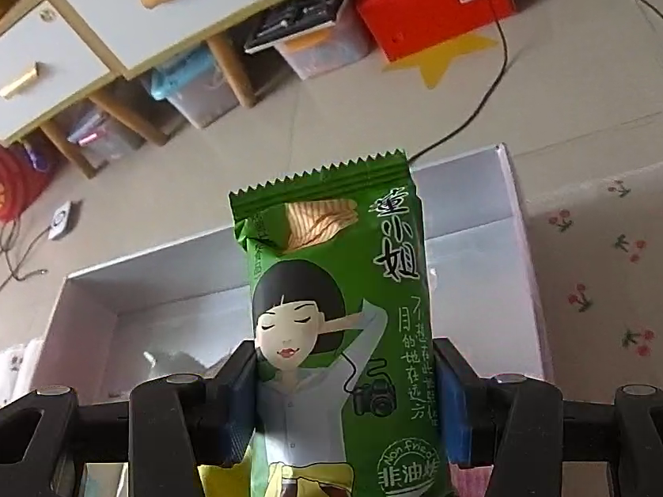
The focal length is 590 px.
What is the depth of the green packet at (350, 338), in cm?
12.6
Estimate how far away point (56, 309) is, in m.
0.29
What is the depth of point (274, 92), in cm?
104.9
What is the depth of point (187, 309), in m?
0.31
